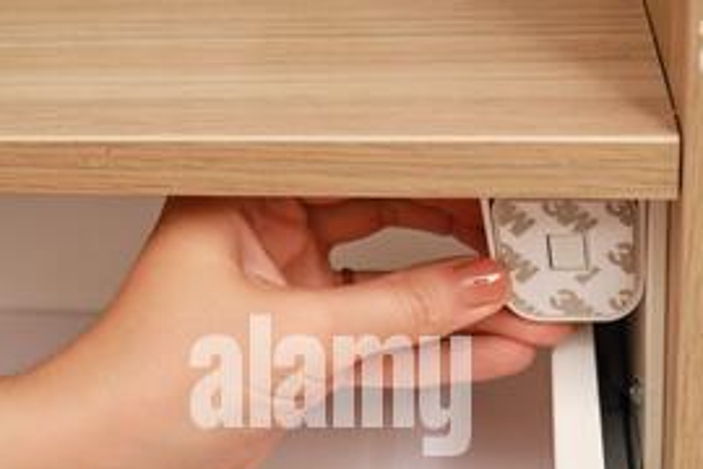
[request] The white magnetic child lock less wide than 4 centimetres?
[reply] No.
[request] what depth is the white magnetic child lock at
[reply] 65 centimetres or so.
